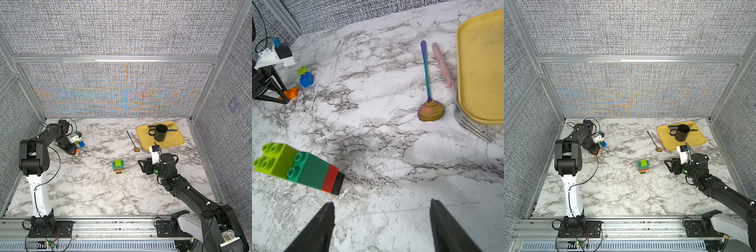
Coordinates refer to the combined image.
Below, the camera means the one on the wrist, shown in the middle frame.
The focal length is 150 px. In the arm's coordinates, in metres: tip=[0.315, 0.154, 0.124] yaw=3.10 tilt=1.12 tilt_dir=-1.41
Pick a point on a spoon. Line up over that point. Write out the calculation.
Spoon: pixel (426, 75)
Going straight down, the gripper lands at: (418, 227)
Gap right in the picture: about 0.046 m
Gap up in the picture: about 0.223 m
Picture right, in the arm's axes = (cos(yaw), sin(yaw)) = (cos(3.10), sin(3.10)) = (-0.999, 0.042)
Picture up, in the arm's axes = (-sin(yaw), cos(yaw)) = (-0.042, -0.999)
Move = gap right * picture right + gap up * picture up = 0.046 * (-0.999, 0.042) + 0.223 * (-0.042, -0.999) = (-0.055, -0.221) m
New position = tip + move = (0.315, 0.154) + (-0.055, -0.221) = (0.260, -0.067) m
Length of the move = sqrt((-0.055)^2 + (-0.221)^2) = 0.228 m
Lined up before the move (within 0.02 m)? 0.228 >= 0.02, so no
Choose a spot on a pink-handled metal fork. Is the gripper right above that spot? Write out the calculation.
Pink-handled metal fork: pixel (441, 64)
Going straight down, the gripper lands at: (418, 227)
Gap right in the picture: about 0.075 m
Gap up in the picture: about 0.230 m
Picture right, in the arm's axes = (cos(yaw), sin(yaw)) = (cos(3.10), sin(3.10)) = (-0.999, 0.042)
Picture up, in the arm's axes = (-sin(yaw), cos(yaw)) = (-0.042, -0.999)
Move = gap right * picture right + gap up * picture up = 0.075 * (-0.999, 0.042) + 0.230 * (-0.042, -0.999) = (-0.085, -0.227) m
New position = tip + move = (0.315, 0.154) + (-0.085, -0.227) = (0.230, -0.073) m
Length of the move = sqrt((-0.085)^2 + (-0.227)^2) = 0.242 m
Lined up (within 0.02 m)? 0.242 >= 0.02, so no
